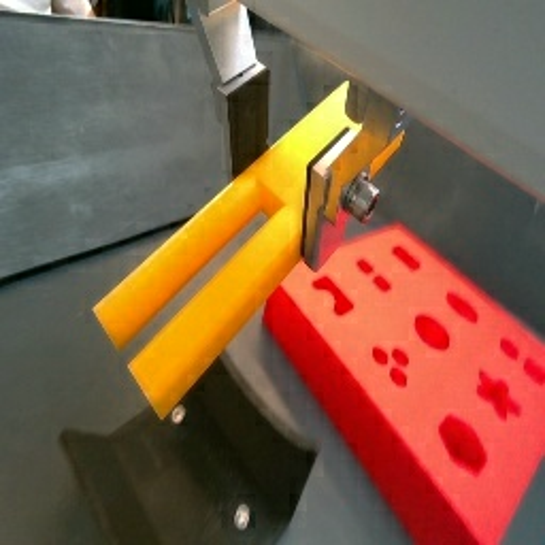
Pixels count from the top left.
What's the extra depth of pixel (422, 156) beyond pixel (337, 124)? 14.6 inches.
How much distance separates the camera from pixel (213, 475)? 9.4 inches.
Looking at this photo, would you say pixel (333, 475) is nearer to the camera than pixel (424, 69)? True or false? False.
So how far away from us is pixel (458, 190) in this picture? 19.6 inches.
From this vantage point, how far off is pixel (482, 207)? 19.0 inches.
